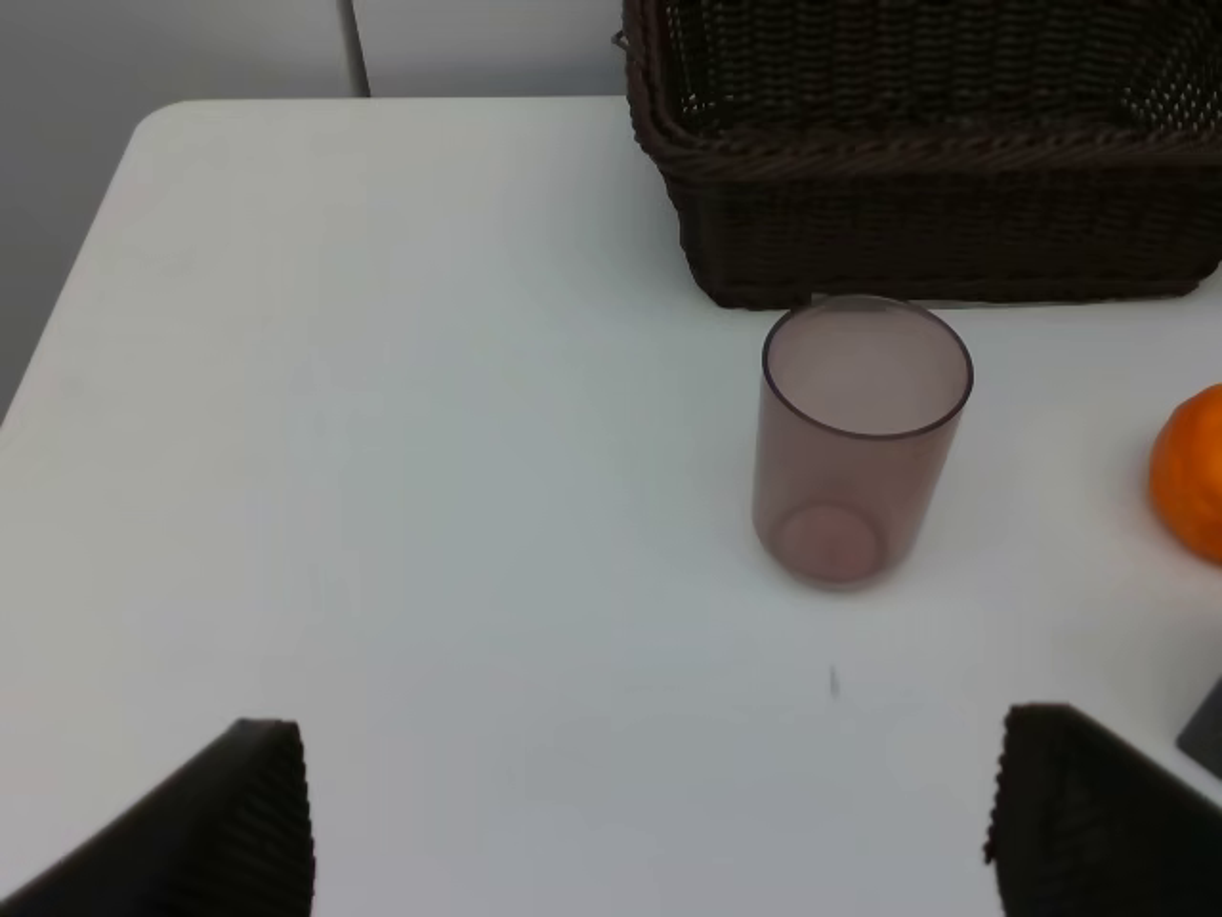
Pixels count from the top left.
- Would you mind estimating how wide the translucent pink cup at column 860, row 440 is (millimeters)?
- about 64 millimeters
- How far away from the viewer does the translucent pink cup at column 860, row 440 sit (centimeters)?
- about 36 centimeters
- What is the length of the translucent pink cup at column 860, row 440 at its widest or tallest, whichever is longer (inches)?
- about 4 inches
